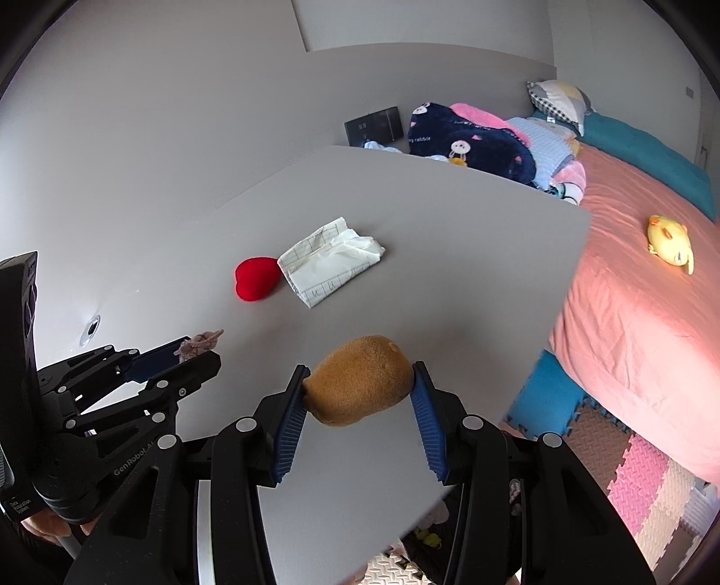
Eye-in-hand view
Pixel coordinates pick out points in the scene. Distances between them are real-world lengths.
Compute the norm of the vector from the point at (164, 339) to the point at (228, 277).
99mm.
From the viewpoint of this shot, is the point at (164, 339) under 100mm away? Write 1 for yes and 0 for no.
0
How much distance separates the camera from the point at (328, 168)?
415mm.
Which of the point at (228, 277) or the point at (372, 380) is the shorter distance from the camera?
The point at (372, 380).
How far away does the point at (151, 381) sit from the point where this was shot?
111mm.
